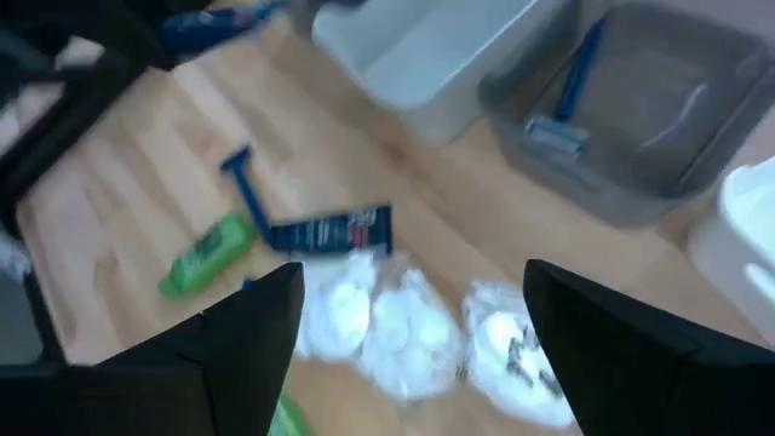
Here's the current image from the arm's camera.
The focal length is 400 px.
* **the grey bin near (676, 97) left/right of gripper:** Right.
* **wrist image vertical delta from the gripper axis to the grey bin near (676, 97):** Up 3.7 centimeters.
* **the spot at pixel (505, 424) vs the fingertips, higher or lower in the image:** Lower.
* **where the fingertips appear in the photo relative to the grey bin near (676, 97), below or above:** Below.
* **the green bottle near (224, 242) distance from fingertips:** 28.6 centimeters.
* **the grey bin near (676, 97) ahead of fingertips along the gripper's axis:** 20.5 centimeters.
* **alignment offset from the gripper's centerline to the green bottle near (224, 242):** Left 15.4 centimeters / down 8.9 centimeters.
